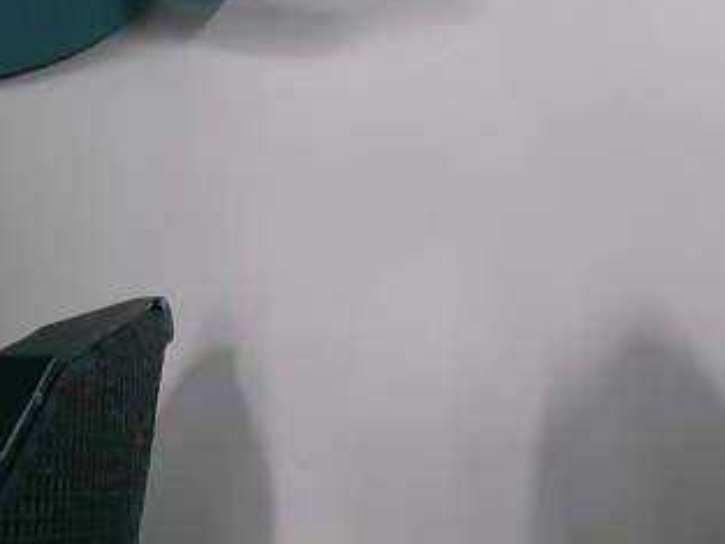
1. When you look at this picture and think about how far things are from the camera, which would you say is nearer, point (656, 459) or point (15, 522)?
point (15, 522)
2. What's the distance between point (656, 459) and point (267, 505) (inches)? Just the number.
1.8
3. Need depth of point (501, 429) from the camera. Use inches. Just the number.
4.3
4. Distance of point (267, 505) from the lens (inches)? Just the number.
4.0
